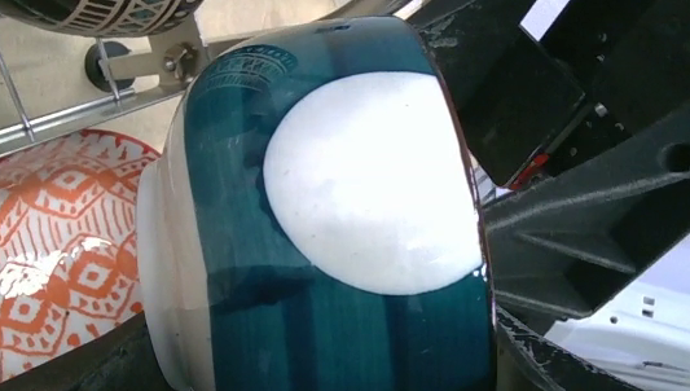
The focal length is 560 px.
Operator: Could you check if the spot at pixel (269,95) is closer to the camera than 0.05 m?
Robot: No.
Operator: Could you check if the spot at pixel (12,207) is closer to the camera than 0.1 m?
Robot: No.
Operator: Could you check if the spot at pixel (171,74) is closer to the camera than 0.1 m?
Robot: No.
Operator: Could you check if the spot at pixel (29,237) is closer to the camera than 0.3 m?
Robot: Yes.
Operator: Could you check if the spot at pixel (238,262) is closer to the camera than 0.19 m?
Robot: Yes.
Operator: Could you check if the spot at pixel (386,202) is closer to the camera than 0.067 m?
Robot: No.
